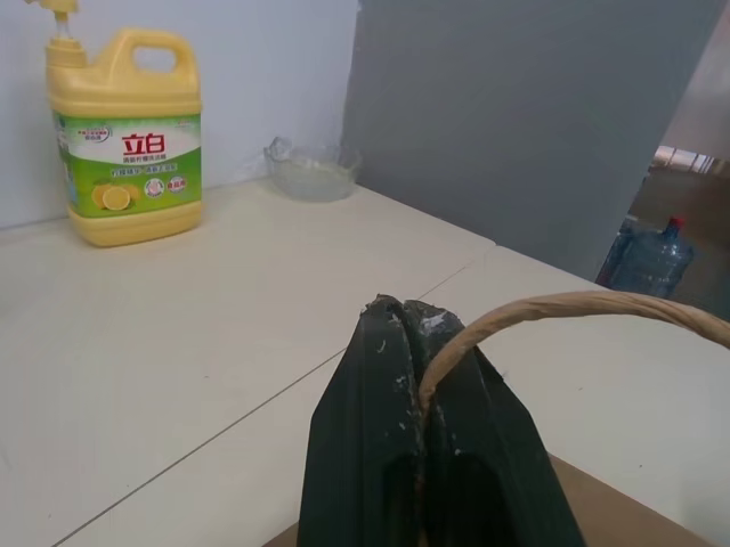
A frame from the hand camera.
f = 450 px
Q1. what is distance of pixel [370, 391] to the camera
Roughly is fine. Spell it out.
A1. Sixty-three millimetres

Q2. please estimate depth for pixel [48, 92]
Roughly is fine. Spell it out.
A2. Four hundred twenty-three millimetres

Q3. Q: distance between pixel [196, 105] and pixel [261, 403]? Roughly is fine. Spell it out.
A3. Three hundred forty-six millimetres

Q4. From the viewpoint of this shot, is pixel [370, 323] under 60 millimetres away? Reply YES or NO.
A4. NO

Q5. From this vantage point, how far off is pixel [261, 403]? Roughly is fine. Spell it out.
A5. Three hundred forty-one millimetres

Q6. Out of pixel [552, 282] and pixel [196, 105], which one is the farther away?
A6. Pixel [552, 282]

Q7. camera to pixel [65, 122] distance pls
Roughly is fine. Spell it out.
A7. Four hundred twenty-four millimetres

